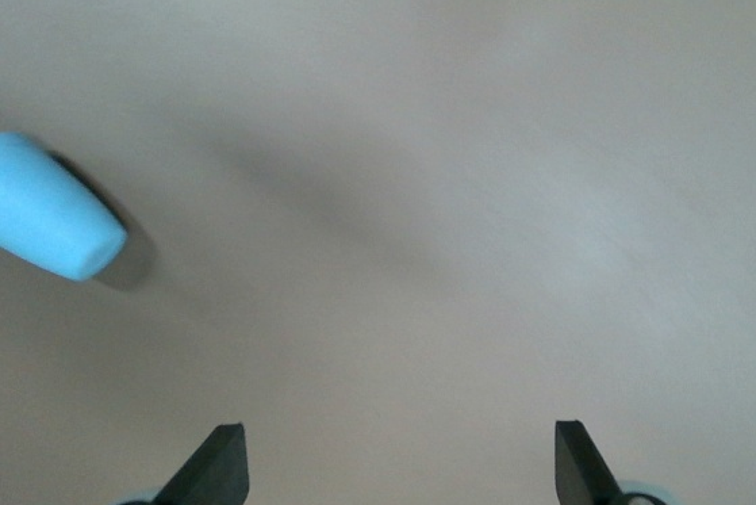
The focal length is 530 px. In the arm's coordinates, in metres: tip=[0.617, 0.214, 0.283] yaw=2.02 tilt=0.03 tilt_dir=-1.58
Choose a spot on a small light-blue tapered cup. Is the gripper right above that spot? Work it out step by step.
Small light-blue tapered cup: pixel (56, 224)
Going straight down, the gripper lands at: (430, 275)
Error right in the image ~ -0.274 m
Error up in the image ~ 0.052 m
Image right, in the arm's axes = (cos(yaw), sin(yaw)) = (cos(2.02), sin(2.02)) = (-0.434, 0.901)
Image up, in the arm's axes = (-sin(yaw), cos(yaw)) = (-0.901, -0.434)
Move = error right * image right + error up * image up = -0.274 * (-0.434, 0.901) + 0.052 * (-0.901, -0.434) = (0.072, -0.269) m
New position = tip + move = (0.617, 0.214) + (0.072, -0.269) = (0.689, -0.055) m
Length of the move = sqrt(0.072**2 + (-0.269)**2) = 0.278 m
Lined up (within 0.02 m)? 0.278 >= 0.02, so no
